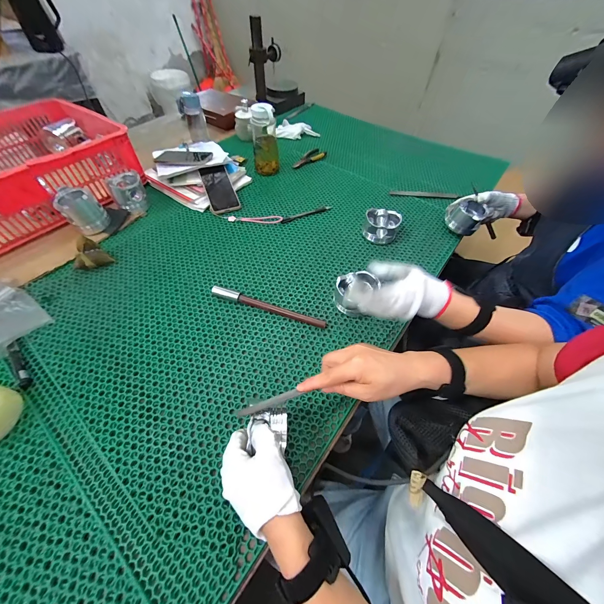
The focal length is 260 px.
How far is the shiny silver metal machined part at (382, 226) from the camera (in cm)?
64.6
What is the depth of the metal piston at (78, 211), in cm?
63.8
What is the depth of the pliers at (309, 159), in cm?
88.7
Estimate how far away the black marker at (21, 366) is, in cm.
44.6
